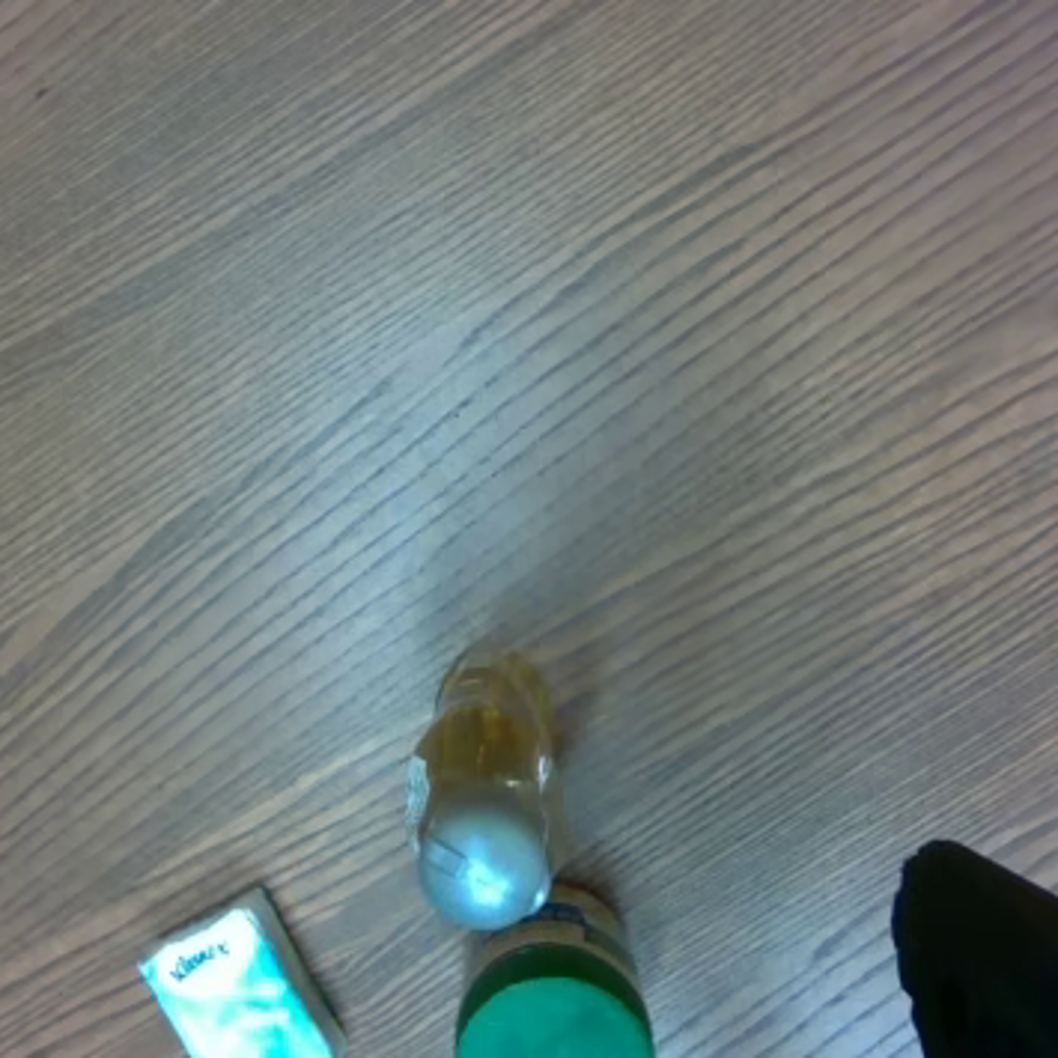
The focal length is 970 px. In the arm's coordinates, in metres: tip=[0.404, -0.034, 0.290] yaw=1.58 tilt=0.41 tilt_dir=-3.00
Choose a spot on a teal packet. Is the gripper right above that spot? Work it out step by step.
Teal packet: pixel (227, 979)
Spot straight below the gripper: (482, 605)
Offset right in the picture ≈ -0.098 m
Offset up in the picture ≈ -0.146 m
Picture right, in the arm's axes = (cos(yaw), sin(yaw)) = (cos(1.58), sin(1.58)) = (-0.009, 1.000)
Picture up, in the arm's axes = (-sin(yaw), cos(yaw)) = (-1.000, -0.009)
Move = offset right × picture right + offset up × picture up = -0.098 × (-0.009, 1.000) + (-0.146) × (-1.000, -0.009) = (0.147, -0.097) m
Target = tip + move = (0.404, -0.034) + (0.147, -0.097) = (0.551, -0.131) m
Distance to move = √(0.147² + (-0.097)²) = 0.176 m
Lined up (within 0.02 m)? 0.176 ≥ 0.02, so no
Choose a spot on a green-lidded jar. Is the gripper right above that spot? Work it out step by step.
Green-lidded jar: pixel (552, 1017)
Spot straight below the gripper: (482, 605)
Offset right in the picture ≈ 0.025 m
Offset up in the picture ≈ -0.124 m
Picture right, in the arm's axes = (cos(yaw), sin(yaw)) = (cos(1.58), sin(1.58)) = (-0.009, 1.000)
Picture up, in the arm's axes = (-sin(yaw), cos(yaw)) = (-1.000, -0.009)
Move = offset right × picture right + offset up × picture up = 0.025 × (-0.009, 1.000) + (-0.124) × (-1.000, -0.009) = (0.124, 0.026) m
Target = tip + move = (0.404, -0.034) + (0.124, 0.026) = (0.528, -0.008) m
Distance to move = √(0.124² + 0.026²) = 0.127 m
Lined up (within 0.02 m)? 0.127 ≥ 0.02, so no
